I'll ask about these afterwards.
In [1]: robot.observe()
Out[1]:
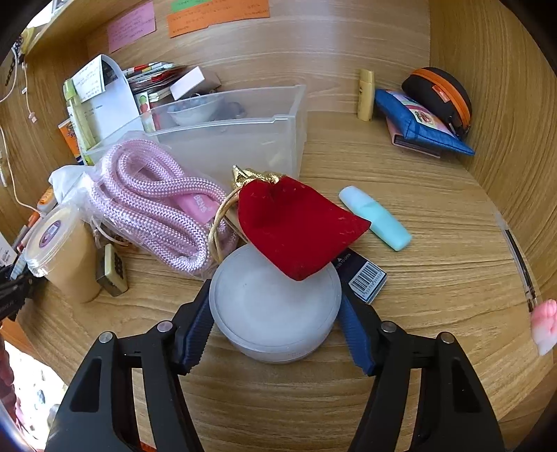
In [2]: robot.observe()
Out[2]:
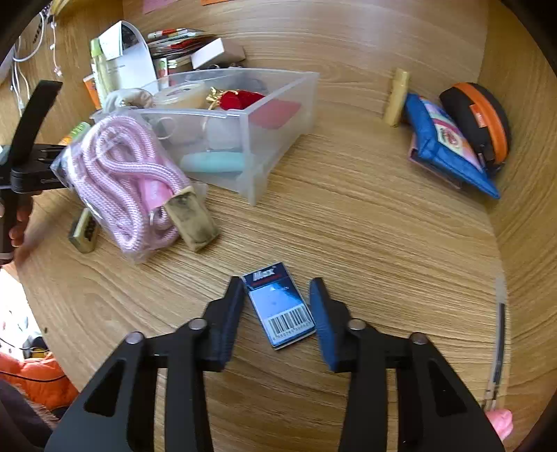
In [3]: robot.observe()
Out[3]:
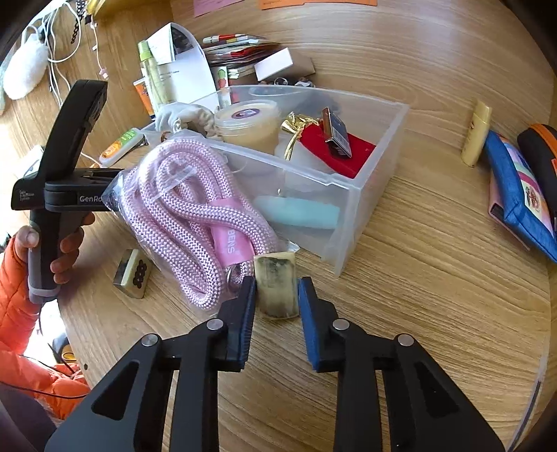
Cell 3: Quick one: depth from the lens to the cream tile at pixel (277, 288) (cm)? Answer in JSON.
{"result_cm": 11.6}
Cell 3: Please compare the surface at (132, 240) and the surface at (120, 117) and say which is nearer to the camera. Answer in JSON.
{"result": "surface at (132, 240)"}
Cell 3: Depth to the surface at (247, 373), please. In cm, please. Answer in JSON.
{"result_cm": 10.8}
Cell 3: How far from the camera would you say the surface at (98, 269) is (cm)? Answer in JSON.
{"result_cm": 17.1}
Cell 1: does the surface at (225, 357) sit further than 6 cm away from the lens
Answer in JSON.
{"result": true}
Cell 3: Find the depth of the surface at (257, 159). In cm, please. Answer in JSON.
{"result_cm": 11.3}
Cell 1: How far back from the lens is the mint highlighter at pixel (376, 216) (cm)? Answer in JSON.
{"result_cm": 15.2}
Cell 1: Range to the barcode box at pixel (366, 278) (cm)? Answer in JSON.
{"result_cm": 12.3}
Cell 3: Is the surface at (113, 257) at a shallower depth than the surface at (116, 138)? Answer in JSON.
{"result": true}
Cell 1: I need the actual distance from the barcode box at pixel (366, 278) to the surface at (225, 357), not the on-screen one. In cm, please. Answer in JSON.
{"result_cm": 9.6}
